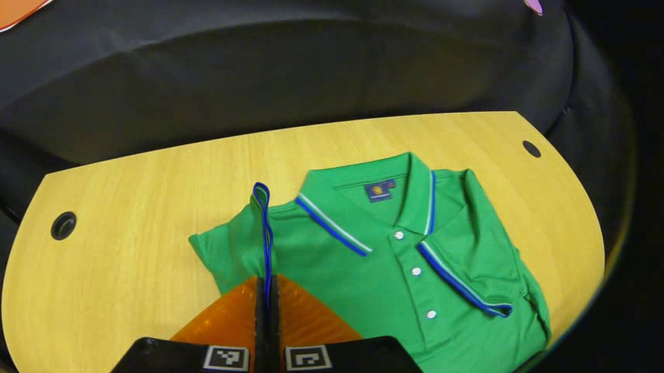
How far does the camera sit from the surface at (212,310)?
~9.1 centimetres.
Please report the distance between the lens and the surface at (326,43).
~27.3 centimetres.
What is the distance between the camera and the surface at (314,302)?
~11.0 centimetres.
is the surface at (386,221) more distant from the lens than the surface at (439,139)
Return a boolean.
False
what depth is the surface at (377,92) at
~35.9 centimetres.
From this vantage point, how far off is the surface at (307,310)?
~10.2 centimetres.
